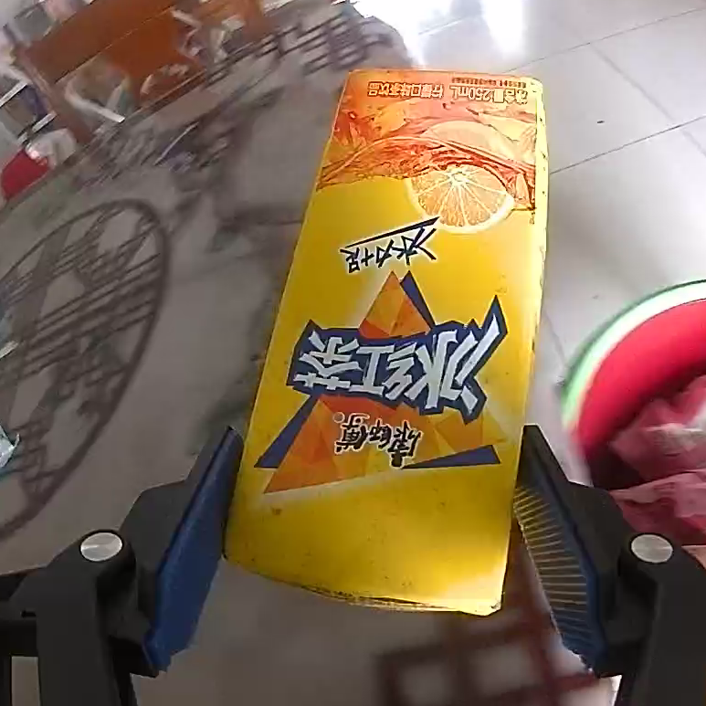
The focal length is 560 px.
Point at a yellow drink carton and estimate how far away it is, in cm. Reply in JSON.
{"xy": [376, 478], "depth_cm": 10.2}
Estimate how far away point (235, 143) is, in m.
0.562
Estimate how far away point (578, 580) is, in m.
0.072
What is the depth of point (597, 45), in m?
1.733
